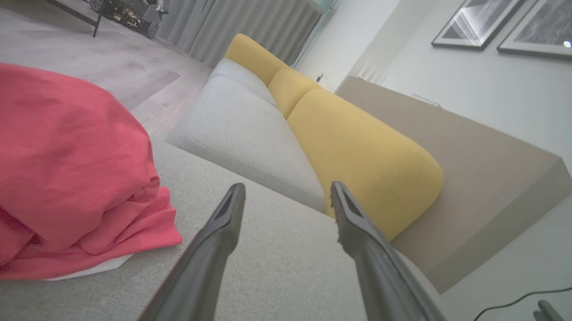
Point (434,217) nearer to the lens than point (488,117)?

Yes

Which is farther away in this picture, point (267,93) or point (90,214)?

Point (267,93)

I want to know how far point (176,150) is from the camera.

428 millimetres

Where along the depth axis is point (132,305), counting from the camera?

186 millimetres

